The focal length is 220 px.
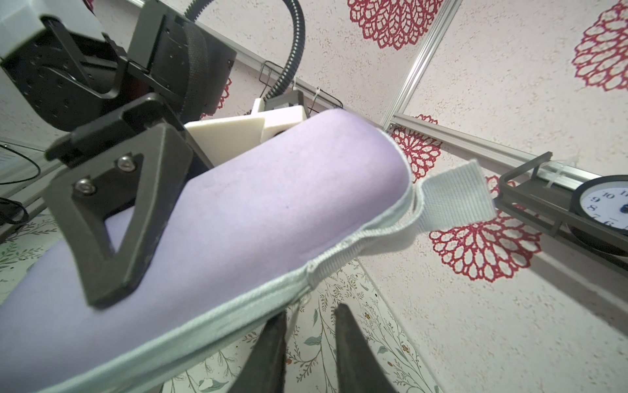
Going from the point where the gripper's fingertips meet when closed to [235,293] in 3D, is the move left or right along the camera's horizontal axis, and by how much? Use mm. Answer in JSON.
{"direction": "left", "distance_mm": 27}

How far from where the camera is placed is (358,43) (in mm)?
618

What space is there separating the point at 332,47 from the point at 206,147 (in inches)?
22.95

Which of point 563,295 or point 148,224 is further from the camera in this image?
point 563,295

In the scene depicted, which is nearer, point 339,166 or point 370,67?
point 339,166

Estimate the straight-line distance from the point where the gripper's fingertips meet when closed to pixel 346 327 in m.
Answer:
0.020

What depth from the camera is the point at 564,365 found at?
13.09 inches

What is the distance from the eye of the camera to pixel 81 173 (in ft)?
0.368

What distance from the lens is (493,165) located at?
18.24 inches

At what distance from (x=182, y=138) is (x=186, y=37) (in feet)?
0.315

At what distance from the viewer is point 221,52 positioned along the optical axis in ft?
0.561

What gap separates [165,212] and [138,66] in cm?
14.8

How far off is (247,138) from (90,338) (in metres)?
0.114

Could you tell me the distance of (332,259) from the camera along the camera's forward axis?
81 mm

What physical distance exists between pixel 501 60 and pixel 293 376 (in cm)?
71.8

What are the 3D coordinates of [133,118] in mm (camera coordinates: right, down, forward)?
(-102, -40, 126)

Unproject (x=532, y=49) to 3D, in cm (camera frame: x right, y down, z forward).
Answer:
(45.0, -27.0, 44.5)

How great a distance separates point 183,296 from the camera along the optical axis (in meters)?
0.075

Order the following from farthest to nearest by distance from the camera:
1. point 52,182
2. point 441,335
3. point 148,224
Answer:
point 441,335
point 52,182
point 148,224

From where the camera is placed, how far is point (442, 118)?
59.1 centimetres

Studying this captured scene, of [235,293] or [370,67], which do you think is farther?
[370,67]

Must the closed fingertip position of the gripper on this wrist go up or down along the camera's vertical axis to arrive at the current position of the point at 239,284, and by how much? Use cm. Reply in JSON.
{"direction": "up", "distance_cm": 2.1}

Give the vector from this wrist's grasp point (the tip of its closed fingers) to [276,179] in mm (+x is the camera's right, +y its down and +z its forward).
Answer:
(-16, -56, 3)

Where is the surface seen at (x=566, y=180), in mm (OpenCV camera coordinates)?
(401, -17, 344)

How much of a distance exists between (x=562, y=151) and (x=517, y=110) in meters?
0.113

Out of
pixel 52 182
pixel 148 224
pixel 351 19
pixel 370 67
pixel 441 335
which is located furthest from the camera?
pixel 370 67

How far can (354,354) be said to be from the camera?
2.67 inches
